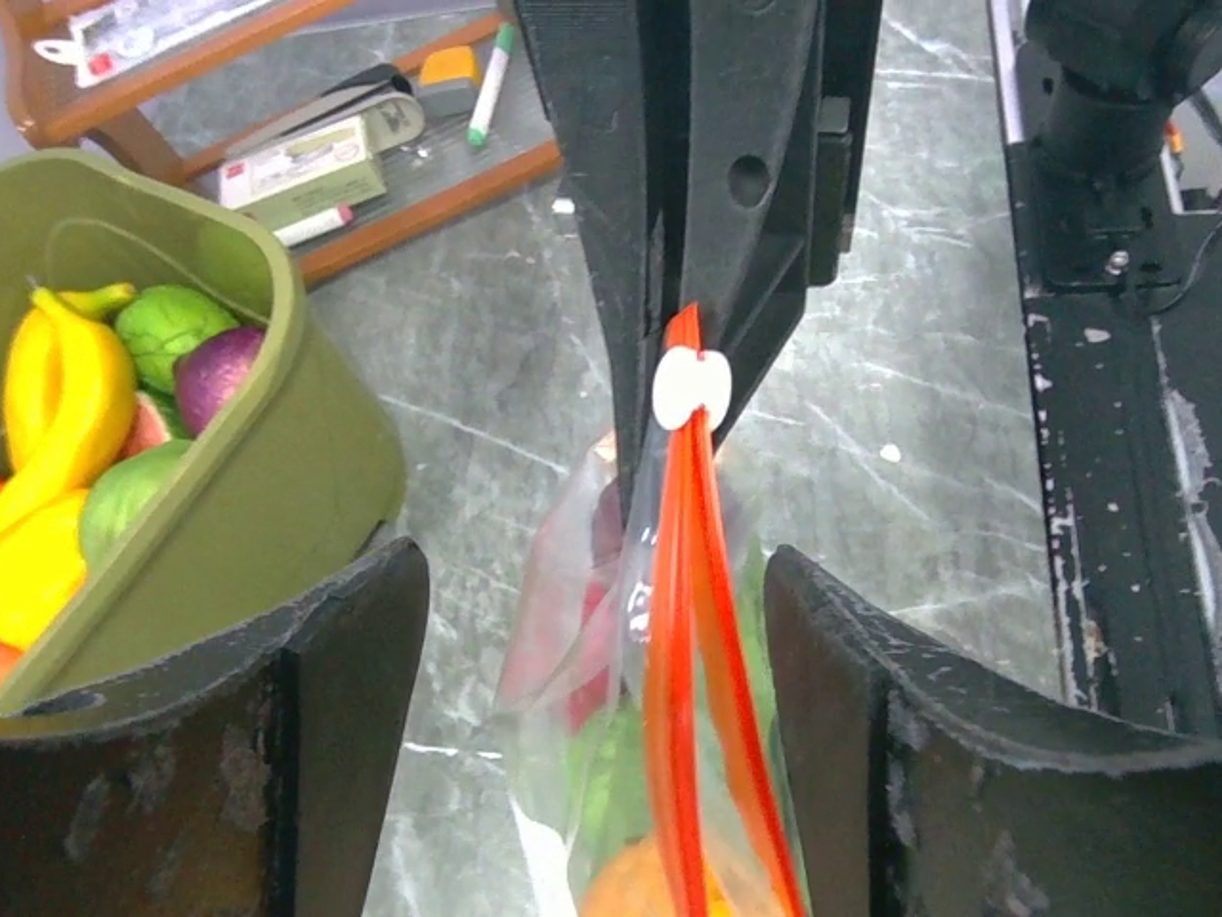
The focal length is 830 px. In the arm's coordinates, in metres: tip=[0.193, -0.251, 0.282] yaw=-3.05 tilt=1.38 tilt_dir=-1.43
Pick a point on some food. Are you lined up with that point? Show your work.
Food: at (214, 367)
Going straight down, the gripper lands at: (624, 602)
Offset right in the image ≈ -0.270 m
Offset up in the image ≈ 0.201 m
Image right, in the arm's axes = (cos(yaw), sin(yaw)) = (cos(-3.05), sin(-3.05)) = (-0.996, -0.091)
Image up, in the arm's axes = (-sin(yaw), cos(yaw)) = (0.091, -0.996)
Move = offset right * image right + offset up * image up = -0.270 * (-0.996, -0.091) + 0.201 * (0.091, -0.996) = (0.287, -0.176) m
New position = tip + move = (0.193, -0.251) + (0.287, -0.176) = (0.480, -0.427) m
Distance to move = sqrt(0.287^2 + (-0.176)^2) = 0.337 m
Lined up (within 0.02 m)? 0.337 >= 0.02, so no
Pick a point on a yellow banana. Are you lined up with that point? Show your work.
Yellow banana: at (73, 453)
Going straight down, the gripper lands at: (624, 602)
Offset right in the image ≈ -0.353 m
Offset up in the image ≈ 0.160 m
Image right, in the arm's axes = (cos(yaw), sin(yaw)) = (cos(-3.05), sin(-3.05)) = (-0.996, -0.091)
Image up, in the arm's axes = (-sin(yaw), cos(yaw)) = (0.091, -0.996)
Move = offset right * image right + offset up * image up = -0.353 * (-0.996, -0.091) + 0.160 * (0.091, -0.996) = (0.366, -0.127) m
New position = tip + move = (0.193, -0.251) + (0.366, -0.127) = (0.559, -0.378) m
Distance to move = sqrt(0.366^2 + (-0.127)^2) = 0.387 m
Lined up (within 0.02 m)? 0.387 >= 0.02, so no
